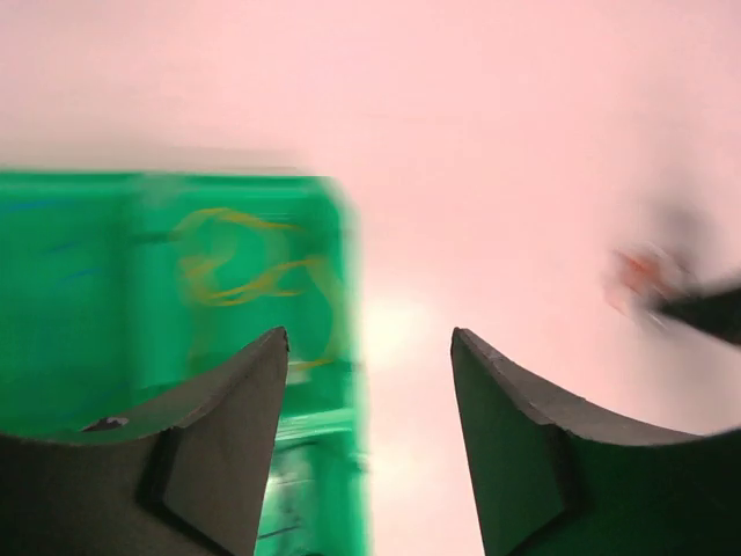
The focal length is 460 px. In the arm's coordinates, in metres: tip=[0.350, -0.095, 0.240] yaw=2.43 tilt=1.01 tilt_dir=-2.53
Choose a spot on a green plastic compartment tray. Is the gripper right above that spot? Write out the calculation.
Green plastic compartment tray: at (140, 278)
Spot straight below the gripper: (268, 326)
Error right in the picture ≈ -0.084 m
Error up in the picture ≈ 0.029 m
Picture right, in the arm's axes = (cos(yaw), sin(yaw)) = (cos(2.43), sin(2.43)) = (-0.757, 0.653)
Picture up, in the arm's axes = (-sin(yaw), cos(yaw)) = (-0.653, -0.757)
Move = error right * picture right + error up * picture up = -0.084 * (-0.757, 0.653) + 0.029 * (-0.653, -0.757) = (0.045, -0.077) m
New position = tip + move = (0.350, -0.095) + (0.045, -0.077) = (0.395, -0.172) m
Length of the move = sqrt(0.045^2 + (-0.077)^2) = 0.089 m
Lined up (within 0.02 m)? 0.089 >= 0.02, so no
